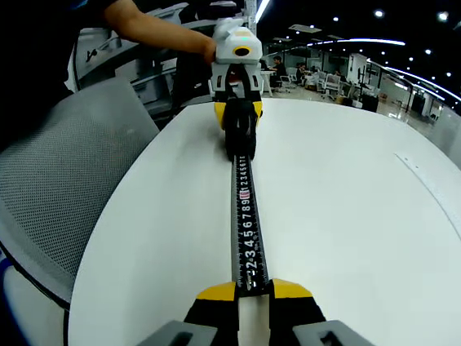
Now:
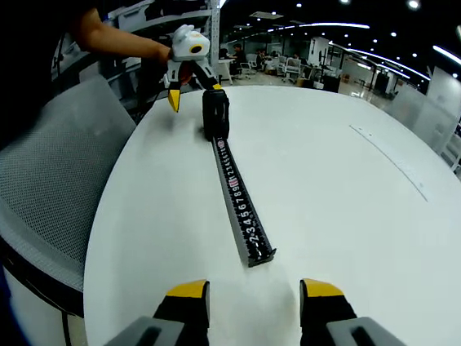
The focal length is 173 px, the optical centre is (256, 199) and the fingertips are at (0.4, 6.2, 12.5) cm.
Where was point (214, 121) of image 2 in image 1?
[236, 136]
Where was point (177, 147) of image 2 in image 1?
[196, 159]
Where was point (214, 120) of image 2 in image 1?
[237, 134]
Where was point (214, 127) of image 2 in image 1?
[237, 144]
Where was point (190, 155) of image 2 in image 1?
[208, 169]
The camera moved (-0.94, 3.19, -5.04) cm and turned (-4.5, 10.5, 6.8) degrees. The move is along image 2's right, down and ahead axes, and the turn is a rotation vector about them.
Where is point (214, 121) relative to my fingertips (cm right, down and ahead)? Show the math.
Match in image 1: (236, 136)
Lens distortion: too large to triangulate
Depth ≈ 26.6 cm
Right of the camera ≈ -7.2 cm
Down from the camera ≈ -13.4 cm
From the fingertips = (right, down, depth) - fingertips = (-7.2, -13.4, 26.6) - (0.4, 6.2, 12.5) = (-7.6, -19.6, 14.1) cm
Between the fingers? no
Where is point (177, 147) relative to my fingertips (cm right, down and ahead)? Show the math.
Match in image 1: (196, 159)
Lens distortion: too large to triangulate
Depth ≈ 27.9 cm
Right of the camera ≈ -14.3 cm
Down from the camera ≈ -9.5 cm
From the fingertips = (right, down, depth) - fingertips = (-14.3, -9.5, 27.9) - (0.4, 6.2, 12.5) = (-14.7, -15.7, 15.4) cm
Between the fingers? no
